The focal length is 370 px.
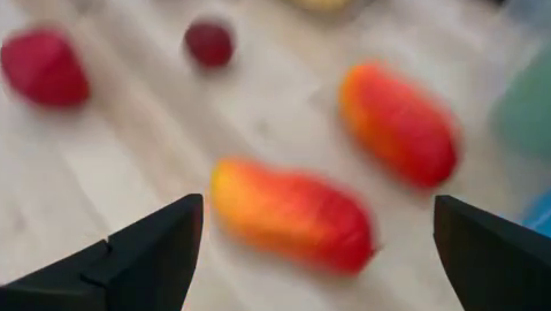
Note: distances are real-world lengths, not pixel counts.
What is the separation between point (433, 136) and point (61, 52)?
29.3 cm

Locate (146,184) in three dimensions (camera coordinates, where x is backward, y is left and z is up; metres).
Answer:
(-0.304, 0.103, -0.023)

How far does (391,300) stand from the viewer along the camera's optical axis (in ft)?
0.849

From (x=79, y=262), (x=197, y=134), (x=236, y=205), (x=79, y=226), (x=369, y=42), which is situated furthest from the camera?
(x=369, y=42)

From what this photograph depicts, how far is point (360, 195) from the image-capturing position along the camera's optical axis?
0.297 meters

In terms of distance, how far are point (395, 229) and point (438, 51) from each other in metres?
0.200

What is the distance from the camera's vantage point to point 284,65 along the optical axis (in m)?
0.366

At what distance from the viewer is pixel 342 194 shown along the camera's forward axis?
250 millimetres

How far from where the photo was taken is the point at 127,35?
1.277ft

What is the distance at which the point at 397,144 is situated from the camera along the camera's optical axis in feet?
0.890

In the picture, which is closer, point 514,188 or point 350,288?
point 350,288

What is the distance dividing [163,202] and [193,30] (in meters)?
0.155

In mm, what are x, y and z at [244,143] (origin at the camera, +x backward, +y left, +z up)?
(-322, 26, 10)

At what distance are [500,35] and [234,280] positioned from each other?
0.360 m

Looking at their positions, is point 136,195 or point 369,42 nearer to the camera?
point 136,195

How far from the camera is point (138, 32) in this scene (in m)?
0.390

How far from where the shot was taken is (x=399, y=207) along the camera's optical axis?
0.957 ft

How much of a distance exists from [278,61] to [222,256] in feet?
0.636

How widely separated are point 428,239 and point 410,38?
0.212 m

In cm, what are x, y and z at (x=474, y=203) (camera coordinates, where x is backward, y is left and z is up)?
(-29.3, -15.7, -3.8)

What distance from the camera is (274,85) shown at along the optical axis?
35.3cm

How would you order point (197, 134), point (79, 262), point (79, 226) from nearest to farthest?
1. point (79, 262)
2. point (79, 226)
3. point (197, 134)

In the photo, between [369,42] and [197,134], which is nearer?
[197,134]
